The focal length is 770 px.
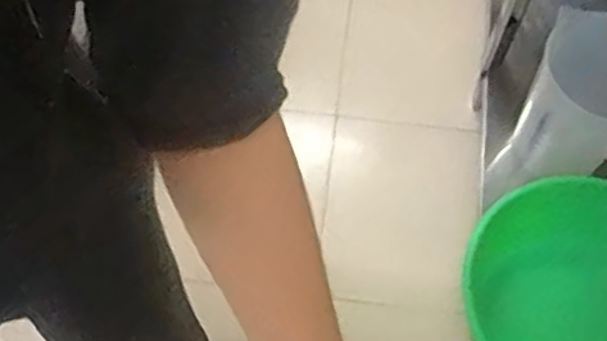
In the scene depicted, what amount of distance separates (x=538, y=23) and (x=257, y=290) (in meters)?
1.118

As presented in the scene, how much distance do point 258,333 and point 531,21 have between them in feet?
3.668

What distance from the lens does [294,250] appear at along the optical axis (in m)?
0.435

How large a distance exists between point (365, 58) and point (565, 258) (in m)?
0.679

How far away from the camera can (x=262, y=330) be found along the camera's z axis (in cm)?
45.1

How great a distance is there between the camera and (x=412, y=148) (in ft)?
4.999

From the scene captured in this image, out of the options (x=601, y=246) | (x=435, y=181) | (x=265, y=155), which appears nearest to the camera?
(x=265, y=155)

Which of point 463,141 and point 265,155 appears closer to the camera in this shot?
point 265,155

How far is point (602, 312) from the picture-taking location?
44.50 inches

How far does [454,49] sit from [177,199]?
120.9 cm

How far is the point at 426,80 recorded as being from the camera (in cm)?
157.3

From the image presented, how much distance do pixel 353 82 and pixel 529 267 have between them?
61.2cm

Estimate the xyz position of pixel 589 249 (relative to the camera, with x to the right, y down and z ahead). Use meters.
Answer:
(0.447, 0.123, 1.179)

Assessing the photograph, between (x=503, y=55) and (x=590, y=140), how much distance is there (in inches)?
10.83

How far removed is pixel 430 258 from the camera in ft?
4.480

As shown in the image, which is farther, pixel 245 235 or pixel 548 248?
pixel 548 248

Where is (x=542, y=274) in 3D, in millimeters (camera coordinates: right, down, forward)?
(388, 169, 1228)

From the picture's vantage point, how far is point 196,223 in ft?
1.434

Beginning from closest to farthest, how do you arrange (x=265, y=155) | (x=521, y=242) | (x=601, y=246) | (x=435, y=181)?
1. (x=265, y=155)
2. (x=601, y=246)
3. (x=521, y=242)
4. (x=435, y=181)

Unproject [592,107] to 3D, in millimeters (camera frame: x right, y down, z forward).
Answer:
(405, -89, 1060)

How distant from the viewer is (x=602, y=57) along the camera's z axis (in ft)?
3.334

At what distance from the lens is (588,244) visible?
1184mm

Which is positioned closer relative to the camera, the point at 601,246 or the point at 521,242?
the point at 601,246
